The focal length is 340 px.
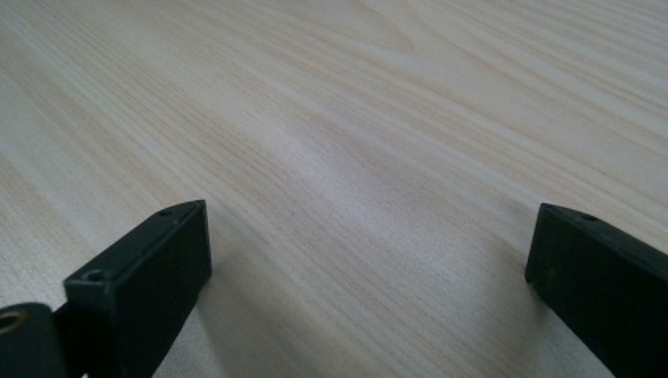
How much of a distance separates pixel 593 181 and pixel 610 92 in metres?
0.043

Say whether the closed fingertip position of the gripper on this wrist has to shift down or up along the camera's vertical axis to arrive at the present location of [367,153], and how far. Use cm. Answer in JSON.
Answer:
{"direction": "up", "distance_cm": 2.1}

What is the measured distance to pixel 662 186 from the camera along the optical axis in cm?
11.0

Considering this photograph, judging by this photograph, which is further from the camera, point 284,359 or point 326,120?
point 326,120

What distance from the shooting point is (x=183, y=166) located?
0.378ft

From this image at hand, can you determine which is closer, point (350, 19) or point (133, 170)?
point (133, 170)

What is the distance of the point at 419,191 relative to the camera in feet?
0.362

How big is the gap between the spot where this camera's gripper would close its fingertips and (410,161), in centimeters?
2.5

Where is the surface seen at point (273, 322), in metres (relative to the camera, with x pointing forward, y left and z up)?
(0.093, 0.016, -0.036)

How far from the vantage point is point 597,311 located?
0.067 metres

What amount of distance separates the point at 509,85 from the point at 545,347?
9.2 cm

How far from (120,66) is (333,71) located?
0.086 metres

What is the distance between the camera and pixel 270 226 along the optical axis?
0.105 metres

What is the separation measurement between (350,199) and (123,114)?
9.0 centimetres

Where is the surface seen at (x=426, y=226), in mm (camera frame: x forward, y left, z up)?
(105, -29, -11)

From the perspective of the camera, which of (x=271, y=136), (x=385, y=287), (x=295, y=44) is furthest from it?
(x=295, y=44)

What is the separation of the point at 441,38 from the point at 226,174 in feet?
0.340

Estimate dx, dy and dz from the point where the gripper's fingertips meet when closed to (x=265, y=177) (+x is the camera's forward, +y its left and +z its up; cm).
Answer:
(0.1, 3.1, 1.2)

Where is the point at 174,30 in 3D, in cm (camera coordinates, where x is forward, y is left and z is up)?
(14.5, 6.8, 6.8)

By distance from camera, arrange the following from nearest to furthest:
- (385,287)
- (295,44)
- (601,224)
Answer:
1. (601,224)
2. (385,287)
3. (295,44)

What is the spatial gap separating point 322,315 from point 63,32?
0.161 meters

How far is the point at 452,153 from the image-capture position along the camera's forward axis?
0.117 m

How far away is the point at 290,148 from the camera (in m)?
0.118

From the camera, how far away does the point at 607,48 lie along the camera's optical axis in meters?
0.139

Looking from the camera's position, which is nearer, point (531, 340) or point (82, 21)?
point (531, 340)

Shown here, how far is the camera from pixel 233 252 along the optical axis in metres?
0.102

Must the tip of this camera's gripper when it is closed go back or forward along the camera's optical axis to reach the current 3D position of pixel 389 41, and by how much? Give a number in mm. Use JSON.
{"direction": "forward", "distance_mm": 29}
